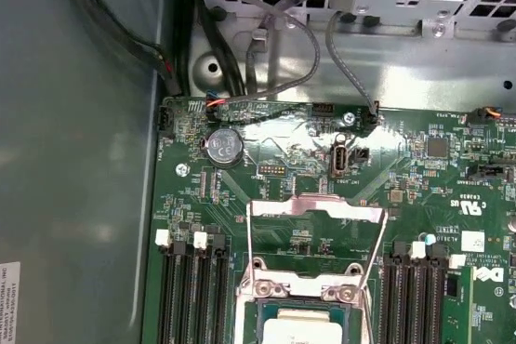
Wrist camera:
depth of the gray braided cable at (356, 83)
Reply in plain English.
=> Close to 161 mm.
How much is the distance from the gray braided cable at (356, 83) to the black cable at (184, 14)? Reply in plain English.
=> About 139 mm, straight-line.
